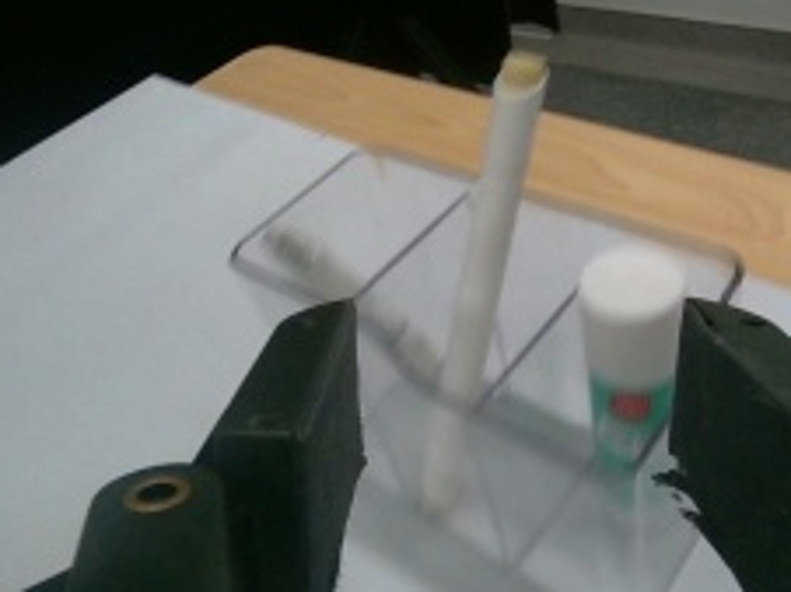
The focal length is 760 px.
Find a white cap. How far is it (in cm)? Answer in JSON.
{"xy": [635, 285], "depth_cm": 18.3}
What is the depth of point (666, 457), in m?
0.169
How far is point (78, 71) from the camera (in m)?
1.016
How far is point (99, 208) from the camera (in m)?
0.450
